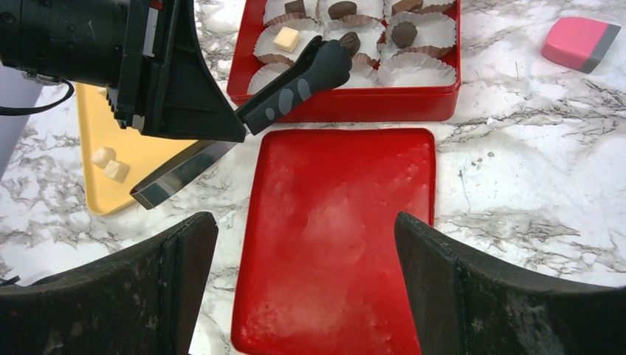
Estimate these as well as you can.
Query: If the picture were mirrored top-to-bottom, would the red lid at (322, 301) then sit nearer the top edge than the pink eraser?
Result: Yes.
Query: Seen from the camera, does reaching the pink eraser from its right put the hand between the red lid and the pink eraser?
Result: No.
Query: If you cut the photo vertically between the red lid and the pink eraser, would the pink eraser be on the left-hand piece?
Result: No.
